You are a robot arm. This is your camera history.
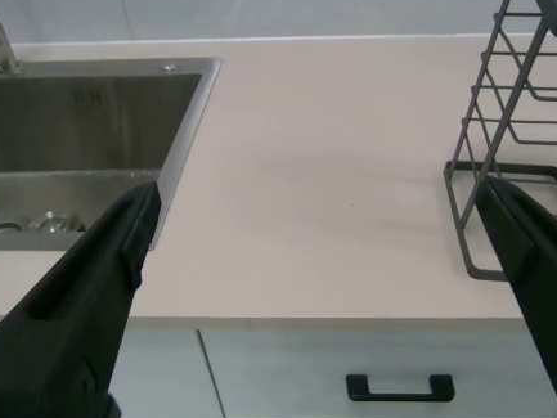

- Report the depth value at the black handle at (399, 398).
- 39.8 cm
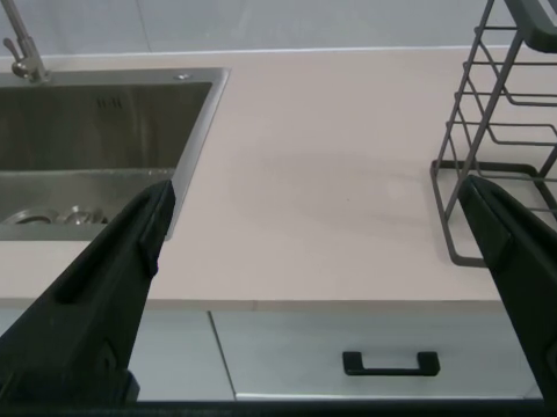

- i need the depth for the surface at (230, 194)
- 42.7 cm
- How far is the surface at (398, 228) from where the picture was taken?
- 37.7 cm
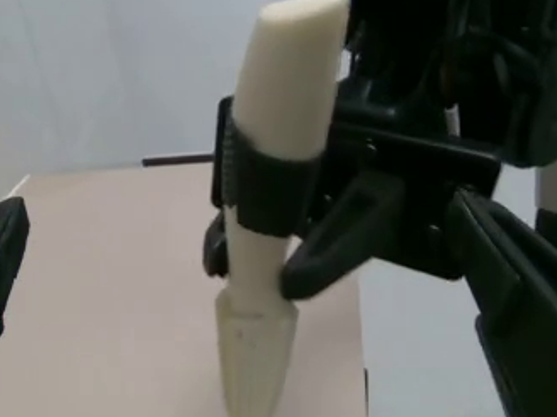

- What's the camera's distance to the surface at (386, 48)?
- 24.8 cm
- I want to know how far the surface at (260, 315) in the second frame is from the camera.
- 35.6 cm
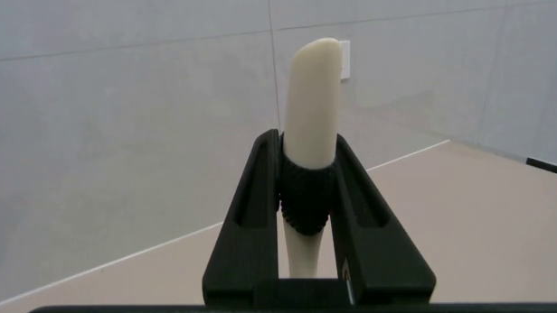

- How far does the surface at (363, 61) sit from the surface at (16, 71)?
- 54.7 cm
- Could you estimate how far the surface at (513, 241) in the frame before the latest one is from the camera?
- 11.7 cm
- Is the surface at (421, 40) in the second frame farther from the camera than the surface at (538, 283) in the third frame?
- yes
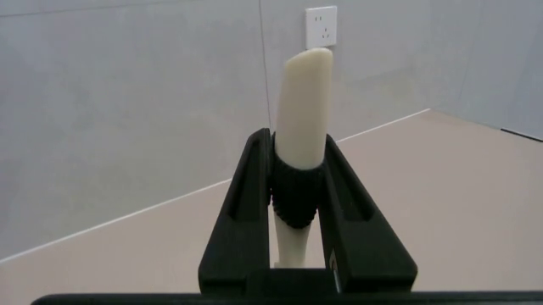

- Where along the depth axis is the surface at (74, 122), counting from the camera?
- 42.3 cm
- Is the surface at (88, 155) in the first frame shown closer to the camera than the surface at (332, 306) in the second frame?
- no
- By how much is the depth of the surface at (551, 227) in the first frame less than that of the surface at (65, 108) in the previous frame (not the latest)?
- 28.9 cm
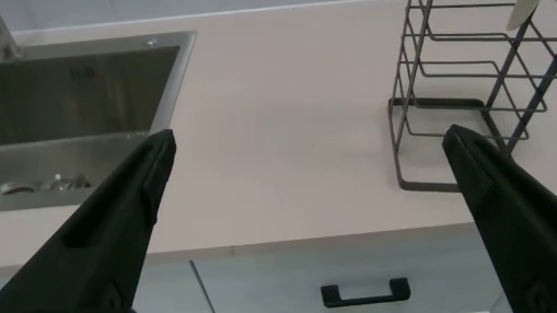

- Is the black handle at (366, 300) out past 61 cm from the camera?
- no
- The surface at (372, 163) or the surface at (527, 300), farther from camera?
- the surface at (372, 163)
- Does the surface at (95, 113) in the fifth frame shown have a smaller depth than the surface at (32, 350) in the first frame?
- no
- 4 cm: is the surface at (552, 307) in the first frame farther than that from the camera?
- yes
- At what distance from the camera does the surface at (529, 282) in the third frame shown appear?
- 10.7 cm
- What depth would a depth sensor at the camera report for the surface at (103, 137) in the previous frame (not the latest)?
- 45.4 cm
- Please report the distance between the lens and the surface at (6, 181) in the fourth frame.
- 38.8 cm
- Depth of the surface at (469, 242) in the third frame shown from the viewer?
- 12.7 cm
